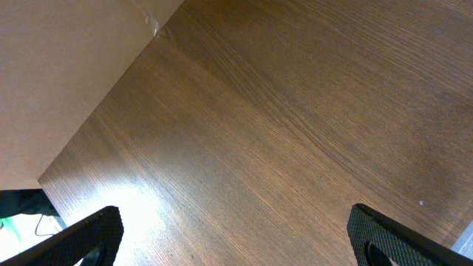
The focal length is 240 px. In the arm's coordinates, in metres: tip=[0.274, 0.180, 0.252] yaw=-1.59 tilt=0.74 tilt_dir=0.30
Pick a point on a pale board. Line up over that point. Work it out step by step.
Pale board: pixel (60, 67)
Going straight down, the gripper lands at: (286, 199)
Gap right in the image ≈ -0.332 m
Gap up in the image ≈ 0.197 m
Image right, in the arm's axes = (cos(yaw), sin(yaw)) = (cos(-1.59), sin(-1.59)) = (-0.019, -1.000)
Image up, in the arm's axes = (-sin(yaw), cos(yaw)) = (1.000, -0.019)
Move = gap right × image right + gap up × image up = -0.332 × (-0.019, -1.000) + 0.197 × (1.000, -0.019) = (0.203, 0.328) m
New position = tip + move = (0.274, 0.180) + (0.203, 0.328) = (0.477, 0.508) m
Length of the move = √(0.203² + 0.328²) = 0.386 m
Already lined up (within 0.02 m)? 0.386 ≥ 0.02, so no
